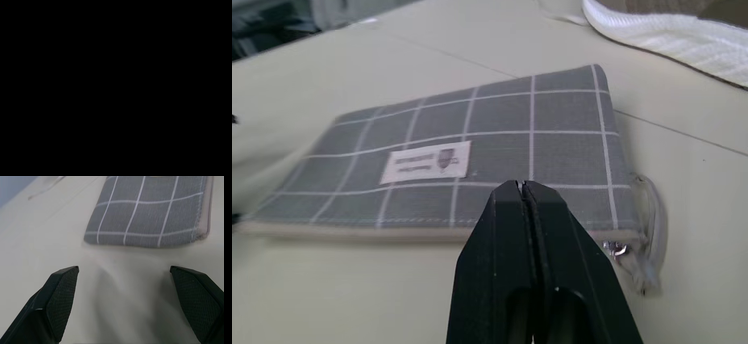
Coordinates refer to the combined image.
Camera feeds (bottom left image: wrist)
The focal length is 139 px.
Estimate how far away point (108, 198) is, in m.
0.164
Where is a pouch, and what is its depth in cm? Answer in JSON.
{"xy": [150, 210], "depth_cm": 12.9}
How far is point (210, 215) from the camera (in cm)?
10.6
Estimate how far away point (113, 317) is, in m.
0.106
